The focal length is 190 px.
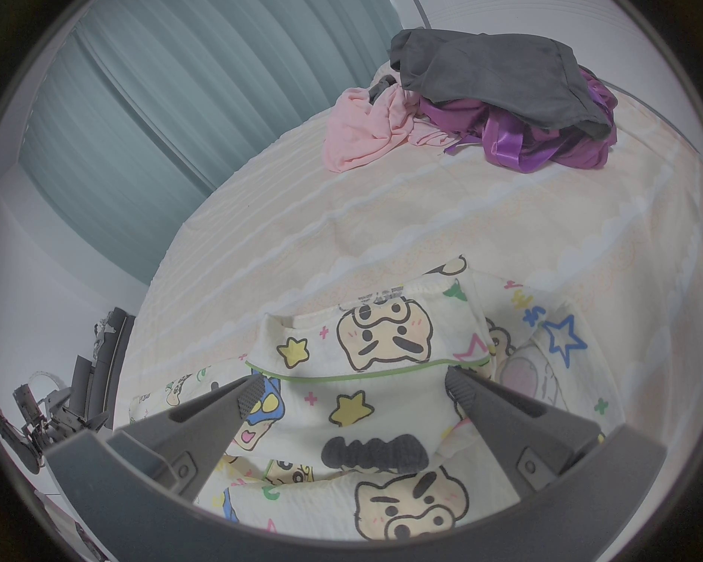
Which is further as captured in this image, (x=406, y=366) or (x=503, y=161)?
(x=503, y=161)

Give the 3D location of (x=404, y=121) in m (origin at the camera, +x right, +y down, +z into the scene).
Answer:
(0.075, -0.228, 0.222)

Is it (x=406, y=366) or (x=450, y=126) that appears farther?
(x=450, y=126)

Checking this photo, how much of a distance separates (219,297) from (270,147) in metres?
0.891

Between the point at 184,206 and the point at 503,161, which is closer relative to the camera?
the point at 503,161

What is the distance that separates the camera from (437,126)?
20.3cm

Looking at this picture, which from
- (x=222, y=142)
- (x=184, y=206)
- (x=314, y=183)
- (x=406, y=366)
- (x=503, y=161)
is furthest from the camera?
(x=184, y=206)

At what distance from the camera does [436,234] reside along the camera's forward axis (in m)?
0.132

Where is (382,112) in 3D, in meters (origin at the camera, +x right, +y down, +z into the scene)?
(0.043, -0.234, 0.214)

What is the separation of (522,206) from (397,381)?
0.149 m

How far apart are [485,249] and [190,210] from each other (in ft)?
5.903

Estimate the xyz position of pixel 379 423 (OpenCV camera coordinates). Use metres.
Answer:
(0.013, 0.066, 0.077)

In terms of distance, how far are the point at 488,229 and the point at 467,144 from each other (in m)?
0.132

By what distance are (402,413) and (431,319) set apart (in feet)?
0.160

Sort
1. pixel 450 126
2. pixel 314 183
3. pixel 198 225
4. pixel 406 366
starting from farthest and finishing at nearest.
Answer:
pixel 198 225 → pixel 314 183 → pixel 450 126 → pixel 406 366

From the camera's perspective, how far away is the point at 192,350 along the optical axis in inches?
7.99

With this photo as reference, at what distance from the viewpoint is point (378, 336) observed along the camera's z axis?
10.4 centimetres

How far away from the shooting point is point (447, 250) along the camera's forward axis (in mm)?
122

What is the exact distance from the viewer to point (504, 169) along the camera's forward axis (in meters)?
0.131

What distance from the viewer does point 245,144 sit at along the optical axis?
3.322 ft

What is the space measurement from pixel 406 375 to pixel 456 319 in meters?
0.038

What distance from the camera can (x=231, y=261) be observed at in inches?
10.47

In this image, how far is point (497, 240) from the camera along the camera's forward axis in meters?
0.108
